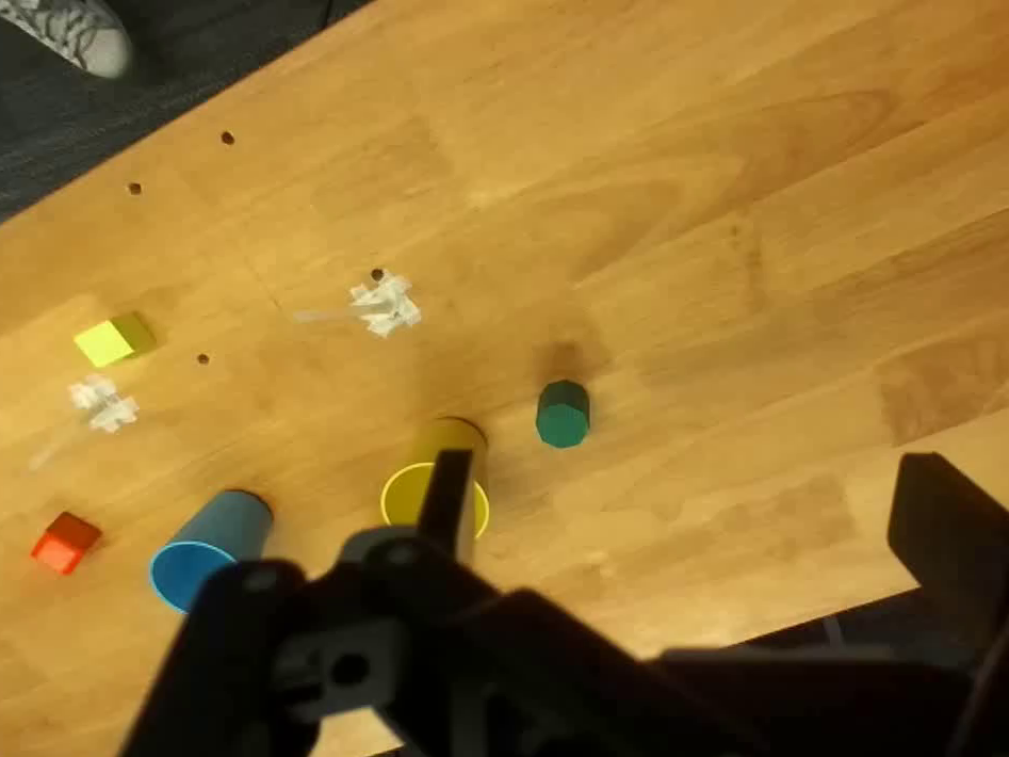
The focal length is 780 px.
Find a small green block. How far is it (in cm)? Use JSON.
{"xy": [563, 417], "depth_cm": 56.3}
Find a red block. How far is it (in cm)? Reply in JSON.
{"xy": [67, 544], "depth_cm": 66.5}
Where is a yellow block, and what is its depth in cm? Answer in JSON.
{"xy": [114, 340], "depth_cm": 56.8}
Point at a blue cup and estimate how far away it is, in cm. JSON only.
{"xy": [217, 534], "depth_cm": 59.8}
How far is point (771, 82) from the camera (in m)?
0.489
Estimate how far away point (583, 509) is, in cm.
65.0
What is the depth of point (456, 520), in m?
0.127
